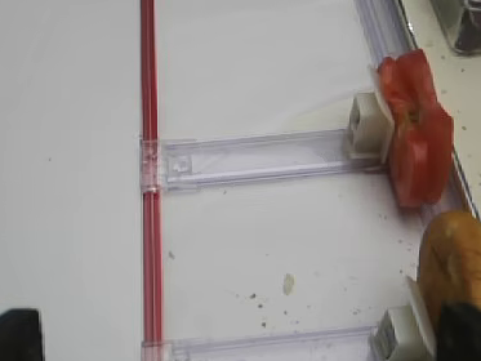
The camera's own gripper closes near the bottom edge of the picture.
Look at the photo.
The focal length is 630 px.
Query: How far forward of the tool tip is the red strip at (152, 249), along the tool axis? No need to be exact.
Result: about 20 centimeters
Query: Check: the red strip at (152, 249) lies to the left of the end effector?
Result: yes
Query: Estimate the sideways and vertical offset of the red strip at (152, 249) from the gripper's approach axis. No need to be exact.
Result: left by 4 centimeters / down by 8 centimeters
